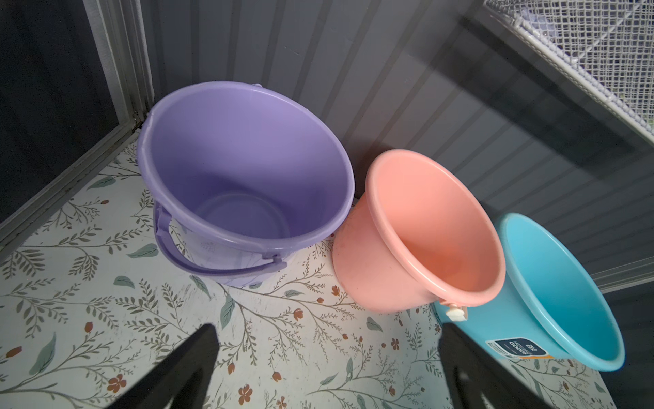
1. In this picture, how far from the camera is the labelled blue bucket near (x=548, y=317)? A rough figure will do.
11 inches
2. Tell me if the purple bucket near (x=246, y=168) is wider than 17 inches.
no
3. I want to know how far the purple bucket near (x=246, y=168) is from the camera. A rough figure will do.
14 inches
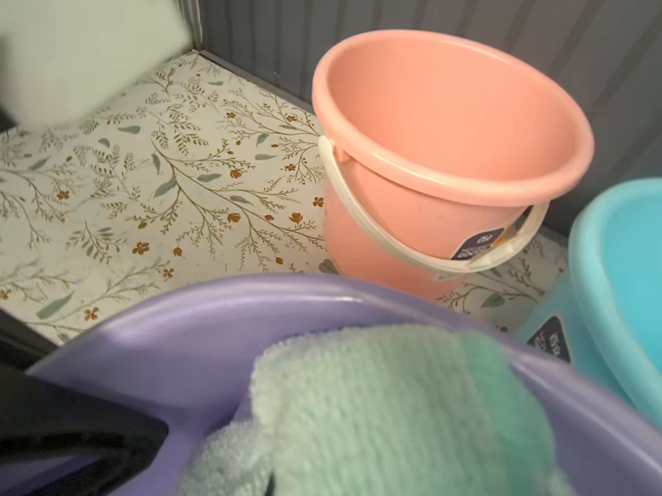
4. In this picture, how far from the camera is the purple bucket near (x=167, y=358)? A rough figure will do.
4 inches
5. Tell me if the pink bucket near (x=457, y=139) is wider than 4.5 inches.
yes
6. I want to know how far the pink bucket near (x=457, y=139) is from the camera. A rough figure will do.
17 inches
